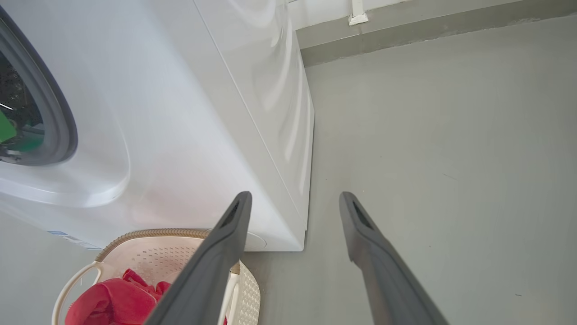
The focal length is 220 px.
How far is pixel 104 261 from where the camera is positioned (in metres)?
0.408

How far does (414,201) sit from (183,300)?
1.638 ft

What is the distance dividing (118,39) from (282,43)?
33.8 centimetres

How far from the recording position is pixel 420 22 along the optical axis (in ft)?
2.633

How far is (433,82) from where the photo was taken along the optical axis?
2.235 ft

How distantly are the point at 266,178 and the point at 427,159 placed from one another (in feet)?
1.405

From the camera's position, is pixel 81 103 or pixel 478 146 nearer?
pixel 81 103

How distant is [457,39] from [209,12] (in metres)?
1.005

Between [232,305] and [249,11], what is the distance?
0.375m

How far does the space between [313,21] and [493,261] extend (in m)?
1.187

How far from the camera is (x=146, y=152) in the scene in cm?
23.7

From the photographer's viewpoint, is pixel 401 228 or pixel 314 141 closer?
pixel 401 228

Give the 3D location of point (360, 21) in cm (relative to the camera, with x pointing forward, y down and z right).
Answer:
(93.1, -68.0, 31.4)

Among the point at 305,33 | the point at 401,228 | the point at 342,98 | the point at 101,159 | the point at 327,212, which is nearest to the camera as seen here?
the point at 101,159

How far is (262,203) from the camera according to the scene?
0.299 m

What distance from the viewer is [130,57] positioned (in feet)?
0.512

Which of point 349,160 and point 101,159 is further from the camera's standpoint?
point 349,160

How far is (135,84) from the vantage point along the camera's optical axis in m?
0.173

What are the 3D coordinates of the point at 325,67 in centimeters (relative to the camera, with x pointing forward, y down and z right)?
(94.7, -48.8, 16.1)

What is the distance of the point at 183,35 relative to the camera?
15.7cm

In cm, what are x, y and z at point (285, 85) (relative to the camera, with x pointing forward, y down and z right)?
(41.1, -17.7, -0.5)

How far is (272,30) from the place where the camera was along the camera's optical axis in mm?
362

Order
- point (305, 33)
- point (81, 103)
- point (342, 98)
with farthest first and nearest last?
point (305, 33) → point (342, 98) → point (81, 103)
